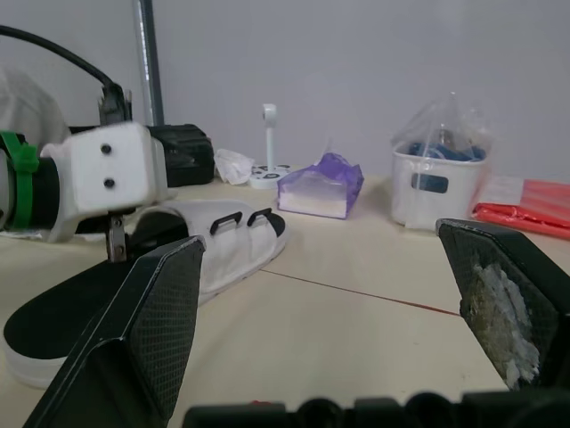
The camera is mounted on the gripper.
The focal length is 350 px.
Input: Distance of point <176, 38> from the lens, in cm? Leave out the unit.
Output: 85.0
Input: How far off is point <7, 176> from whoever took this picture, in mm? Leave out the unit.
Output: 194
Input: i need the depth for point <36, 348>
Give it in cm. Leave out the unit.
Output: 20.4
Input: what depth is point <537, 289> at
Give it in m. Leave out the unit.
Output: 0.061
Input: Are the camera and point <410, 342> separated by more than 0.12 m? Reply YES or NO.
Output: YES
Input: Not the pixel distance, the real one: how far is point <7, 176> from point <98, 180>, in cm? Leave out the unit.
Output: 4.8
